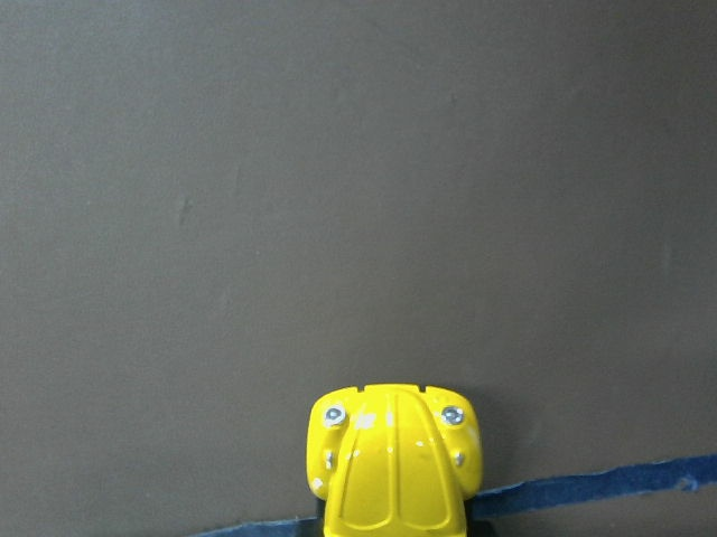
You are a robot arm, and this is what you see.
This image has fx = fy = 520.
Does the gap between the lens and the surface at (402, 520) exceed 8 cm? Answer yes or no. Yes.
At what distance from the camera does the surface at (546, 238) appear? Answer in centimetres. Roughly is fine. Looks like 17 cm.
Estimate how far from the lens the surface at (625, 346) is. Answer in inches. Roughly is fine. The surface at (625, 346) sits about 7 in away.
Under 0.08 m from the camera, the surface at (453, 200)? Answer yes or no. No.
